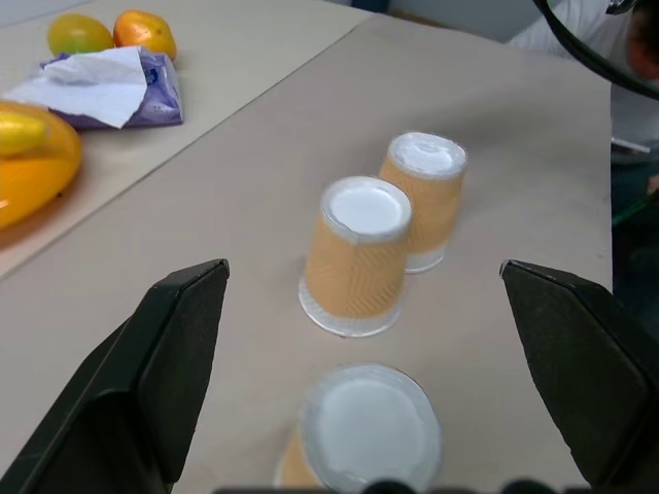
checking depth order, the spot at (416, 359) or the spot at (437, 423) nearer the camera?
A: the spot at (437, 423)
B: the spot at (416, 359)
Answer:
A
Range to the spot at (425, 369)?
A: 18.8 inches
B: 9.7 inches
C: 36.4 inches
Answer:
B
How distant is the spot at (507, 210) from the spot at (608, 397)?
A: 8.4 inches
B: 12.6 inches
Answer:
B
How much is the distance from the spot at (304, 421) to the spot at (272, 68)?
A: 12.7 inches
B: 19.4 inches
C: 8.3 inches
D: 29.6 inches
Answer:
B
How far does the spot at (507, 210) lie from the point of view of this shot?
A: 3.1 inches
B: 14.2 inches
C: 6.7 inches
Answer:
B
